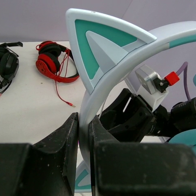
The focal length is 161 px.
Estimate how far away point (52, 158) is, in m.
0.052
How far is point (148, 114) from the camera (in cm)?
26.0
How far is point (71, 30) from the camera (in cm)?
9.5
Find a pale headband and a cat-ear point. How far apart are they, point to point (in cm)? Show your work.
Pale headband: at (183, 36), depth ≈ 9.1 cm
Cat-ear point: at (100, 44), depth ≈ 9.7 cm
Gap across the image ≈ 4.8 cm
Depth gap = 9.7 − 9.1 = 0.6 cm
Distance = √(gap across the image² + depth gap²) = √(4.8² + 0.6²) = 4.8 cm
